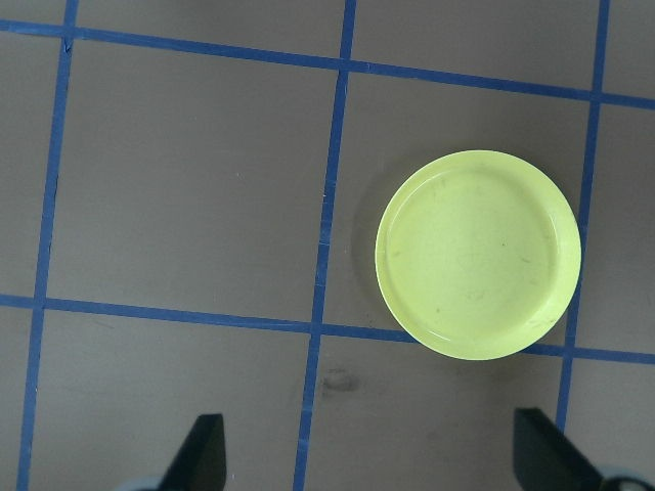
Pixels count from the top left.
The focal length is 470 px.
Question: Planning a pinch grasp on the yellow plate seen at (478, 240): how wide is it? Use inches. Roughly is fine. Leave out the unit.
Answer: 7

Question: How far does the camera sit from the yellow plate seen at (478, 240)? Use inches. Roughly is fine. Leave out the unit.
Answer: 17

